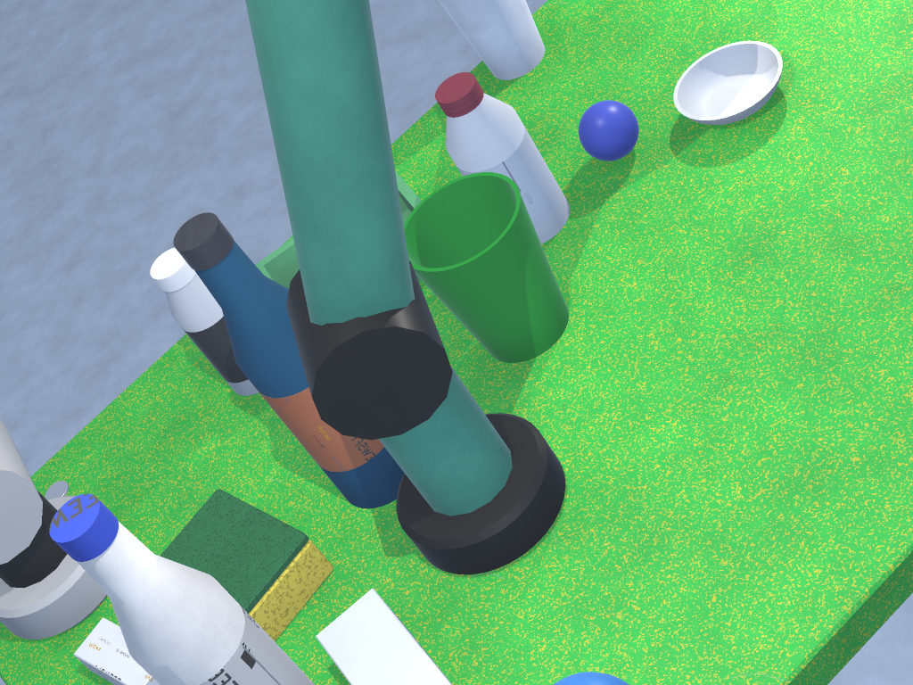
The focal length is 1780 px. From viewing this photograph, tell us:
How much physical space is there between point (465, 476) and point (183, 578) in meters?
0.186

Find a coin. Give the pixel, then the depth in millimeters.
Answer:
(57, 490), 1308 millimeters

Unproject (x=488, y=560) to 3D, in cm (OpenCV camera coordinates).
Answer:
(1.9, 12.9, 105.1)

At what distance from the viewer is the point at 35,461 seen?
2763mm

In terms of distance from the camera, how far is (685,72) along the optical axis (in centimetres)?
126.5

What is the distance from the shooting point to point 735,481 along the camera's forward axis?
1.024 meters

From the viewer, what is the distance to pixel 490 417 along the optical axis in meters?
1.099

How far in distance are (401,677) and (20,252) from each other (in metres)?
2.371

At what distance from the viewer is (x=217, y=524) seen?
1144 mm

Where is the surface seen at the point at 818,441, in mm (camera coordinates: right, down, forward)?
(207, 56, 1015)

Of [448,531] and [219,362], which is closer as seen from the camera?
[448,531]

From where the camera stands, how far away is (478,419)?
40.64 inches

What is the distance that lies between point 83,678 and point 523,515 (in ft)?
1.087

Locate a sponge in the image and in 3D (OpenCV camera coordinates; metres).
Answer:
(252, 559), at (-0.127, 0.135, 1.106)

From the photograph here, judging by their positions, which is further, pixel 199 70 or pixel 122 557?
pixel 199 70

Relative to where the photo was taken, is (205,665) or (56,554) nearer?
(205,665)

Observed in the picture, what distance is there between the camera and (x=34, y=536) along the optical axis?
1159 mm

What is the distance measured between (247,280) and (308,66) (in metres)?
0.213

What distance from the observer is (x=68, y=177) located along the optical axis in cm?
331.1
